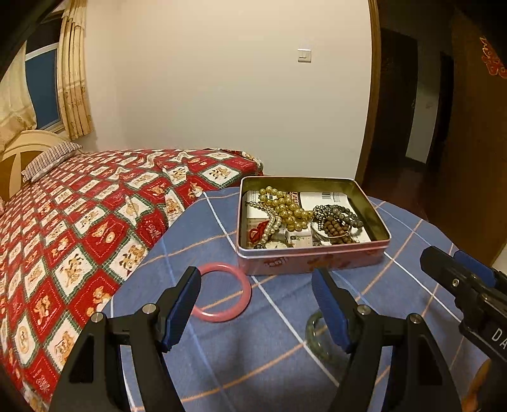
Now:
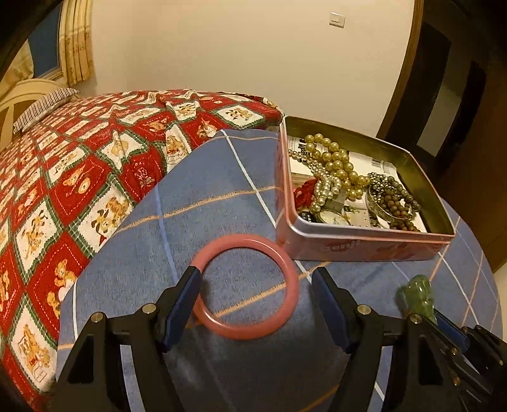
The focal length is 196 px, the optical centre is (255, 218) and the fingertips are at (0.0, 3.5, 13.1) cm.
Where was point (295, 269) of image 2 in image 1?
[249, 281]
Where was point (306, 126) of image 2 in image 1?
[264, 180]
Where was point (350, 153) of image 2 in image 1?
[301, 193]
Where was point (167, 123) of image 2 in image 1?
[165, 188]
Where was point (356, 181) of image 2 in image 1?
[301, 216]
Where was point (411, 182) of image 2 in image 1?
[360, 204]
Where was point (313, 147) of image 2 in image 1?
[265, 197]
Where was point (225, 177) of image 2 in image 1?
[207, 227]
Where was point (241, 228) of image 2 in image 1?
[217, 259]
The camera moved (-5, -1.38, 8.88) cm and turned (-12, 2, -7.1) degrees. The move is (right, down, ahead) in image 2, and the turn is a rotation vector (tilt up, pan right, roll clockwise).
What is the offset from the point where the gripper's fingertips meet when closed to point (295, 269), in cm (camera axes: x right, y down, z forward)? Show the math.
In image 1: (249, 281)
Lens distortion: small
With the camera's turn undone = (249, 281) rotated by (12, -2, 7.1) degrees = (238, 237)
Shift in x = 238 - 295 = -57 px
Pixels from centre = 238 - 255 = -17 px
Depth = (focal length * move right - pixels from centre * move ahead) / shift = (196 * (-5) - (-17) * 8.88) / (-57) = (-980 - (-150.96)) / (-57) = -829.04 / (-57) = 14.5 cm
Right of the camera ~ 3.1 cm
Down from the camera ~ 4.0 cm
Offset = (right, down, depth) - fingertips = (3.1, 4.0, 14.5) - (0.0, 3.5, 13.1) = (3.1, 0.5, 1.4) cm
Between the fingers? maybe
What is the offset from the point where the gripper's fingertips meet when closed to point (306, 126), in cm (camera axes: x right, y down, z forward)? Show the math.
In image 1: (264, 180)
Lens distortion: too large to triangulate
Estimated depth ~ 20.6 cm
Right of the camera ~ 6.1 cm
Down from the camera ~ -10.8 cm
Offset = (right, down, depth) - fingertips = (6.1, -10.8, 20.6) - (0.0, 3.5, 13.1) = (6.1, -14.3, 7.5) cm
Between the fingers? no
